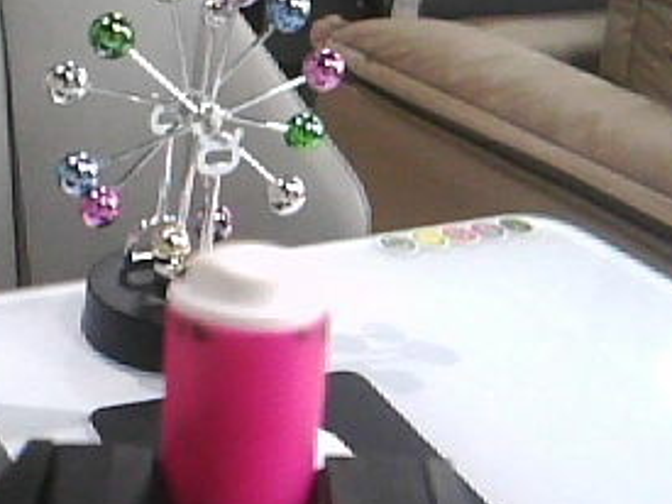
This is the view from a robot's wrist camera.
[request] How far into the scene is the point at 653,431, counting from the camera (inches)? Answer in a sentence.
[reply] The distance between the lens and the point at 653,431 is 26.9 inches.
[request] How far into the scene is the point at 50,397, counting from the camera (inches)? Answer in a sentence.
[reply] The distance between the lens and the point at 50,397 is 24.4 inches.
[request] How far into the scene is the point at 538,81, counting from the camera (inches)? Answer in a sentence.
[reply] The distance between the lens and the point at 538,81 is 60.5 inches.
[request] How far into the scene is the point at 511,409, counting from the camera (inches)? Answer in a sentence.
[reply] The distance between the lens and the point at 511,409 is 26.9 inches.
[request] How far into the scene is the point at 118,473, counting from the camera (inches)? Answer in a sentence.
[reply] The distance between the lens and the point at 118,473 is 4.3 inches.
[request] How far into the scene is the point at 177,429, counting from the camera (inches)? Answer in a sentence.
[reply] The distance between the lens and the point at 177,429 is 4.1 inches.
